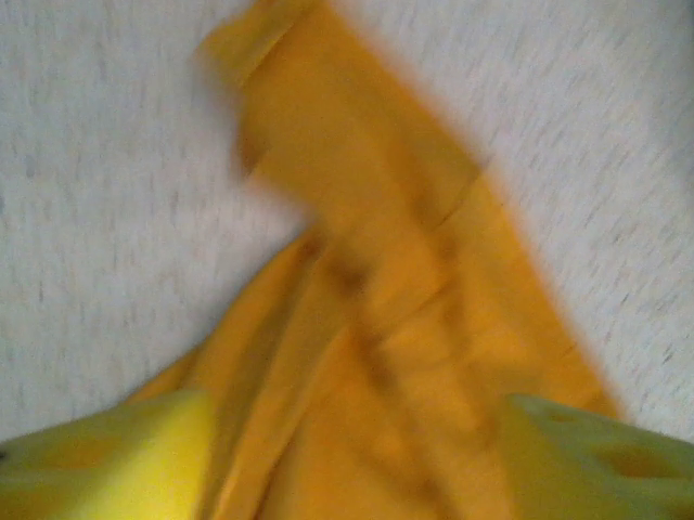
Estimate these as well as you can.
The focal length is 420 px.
depth reading for the spot at pixel x=334, y=503: 20.3 cm
depth reading for the spot at pixel x=220, y=277: 19.4 cm
the spot at pixel x=217, y=410 or the spot at pixel x=644, y=159 in front: The spot at pixel x=217, y=410
distance camera to the spot at pixel x=386, y=433: 20.8 cm
the spot at pixel x=244, y=65 distance from lens: 19.5 cm
the spot at pixel x=244, y=65–the spot at pixel x=334, y=503 distance: 21.2 cm
sensor-to-spot at pixel x=148, y=306 distance: 18.7 cm
